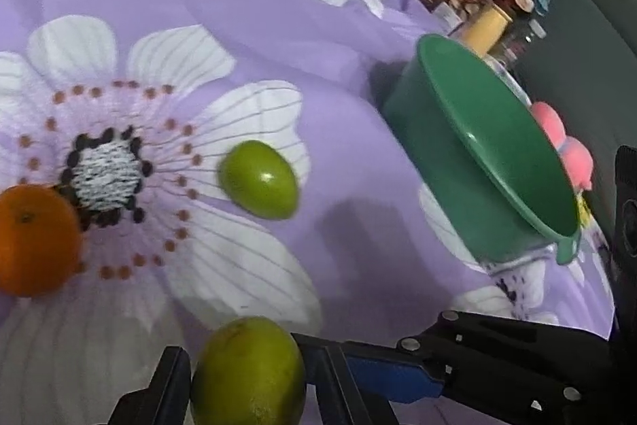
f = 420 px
Can the hand, opened 2 centimeters, get around the green fruit at [257, 178]? True or false?
=> False
distance from camera to the green fruit at [257, 178] (cm)?
=> 20.4 centimeters
Tell me the distance from the viewpoint to the green bowl at [506, 159]. I need it in cm.
=> 36.7 centimeters
From where this photo was taken, how far away is the pink plush toy at [574, 156] (cm)?
=> 53.9 centimeters
